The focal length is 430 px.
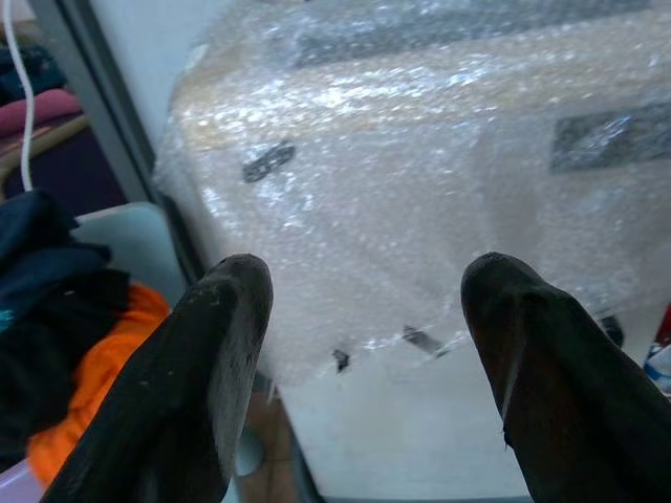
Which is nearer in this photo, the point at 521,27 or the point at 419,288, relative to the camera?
the point at 521,27

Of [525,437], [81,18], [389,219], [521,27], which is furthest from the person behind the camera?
[81,18]

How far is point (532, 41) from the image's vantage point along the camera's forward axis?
0.311 metres

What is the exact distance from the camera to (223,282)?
8.1 centimetres

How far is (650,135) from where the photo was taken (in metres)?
0.332

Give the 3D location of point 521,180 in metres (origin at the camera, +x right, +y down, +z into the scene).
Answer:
(0.150, -0.057, 0.349)

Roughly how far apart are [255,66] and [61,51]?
652mm

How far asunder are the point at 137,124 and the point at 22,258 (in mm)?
557

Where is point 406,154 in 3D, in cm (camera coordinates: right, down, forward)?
(5.4, -7.7, 34.6)

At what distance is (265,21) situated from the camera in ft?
1.130

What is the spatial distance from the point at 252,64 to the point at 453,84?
0.157 metres

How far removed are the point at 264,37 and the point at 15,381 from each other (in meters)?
0.337

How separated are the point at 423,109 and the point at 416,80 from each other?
0.073 ft

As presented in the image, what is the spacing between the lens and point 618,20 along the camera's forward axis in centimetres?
30.4

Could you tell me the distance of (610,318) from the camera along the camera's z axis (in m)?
0.413

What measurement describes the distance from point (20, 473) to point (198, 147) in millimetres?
306

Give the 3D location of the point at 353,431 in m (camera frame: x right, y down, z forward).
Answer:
(0.021, 0.265, 0.616)

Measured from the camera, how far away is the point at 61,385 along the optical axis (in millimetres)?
354

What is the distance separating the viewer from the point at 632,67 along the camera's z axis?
1.020 feet

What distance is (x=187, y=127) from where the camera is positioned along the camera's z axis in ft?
1.181

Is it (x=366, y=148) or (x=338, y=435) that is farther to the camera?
(x=338, y=435)

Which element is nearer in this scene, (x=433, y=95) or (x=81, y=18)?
(x=433, y=95)

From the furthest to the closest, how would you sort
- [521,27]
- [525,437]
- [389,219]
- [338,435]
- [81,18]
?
[81,18] > [338,435] > [389,219] > [521,27] > [525,437]
